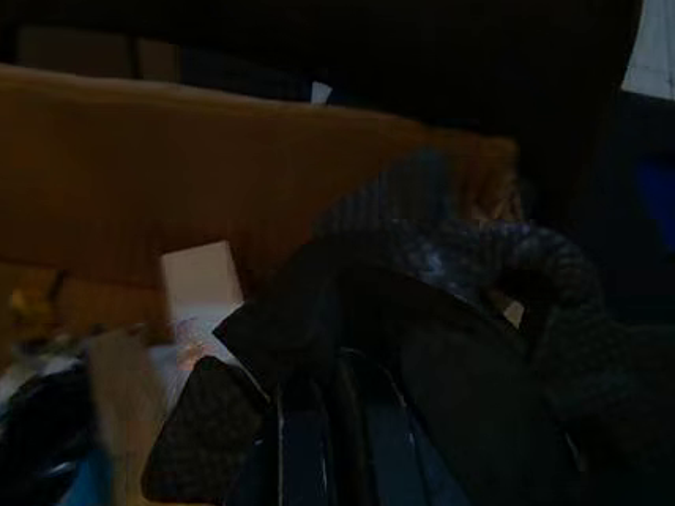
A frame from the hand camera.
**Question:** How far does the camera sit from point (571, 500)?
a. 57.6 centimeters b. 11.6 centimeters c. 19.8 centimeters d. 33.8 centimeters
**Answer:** b

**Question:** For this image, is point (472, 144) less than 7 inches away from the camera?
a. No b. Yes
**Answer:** a

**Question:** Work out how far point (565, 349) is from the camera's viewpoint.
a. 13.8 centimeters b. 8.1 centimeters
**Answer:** a

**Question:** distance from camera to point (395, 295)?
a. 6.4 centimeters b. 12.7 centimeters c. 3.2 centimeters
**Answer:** b

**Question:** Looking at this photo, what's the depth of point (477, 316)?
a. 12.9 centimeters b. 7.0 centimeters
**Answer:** a

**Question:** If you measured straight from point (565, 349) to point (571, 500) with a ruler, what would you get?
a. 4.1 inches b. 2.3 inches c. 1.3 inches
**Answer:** c

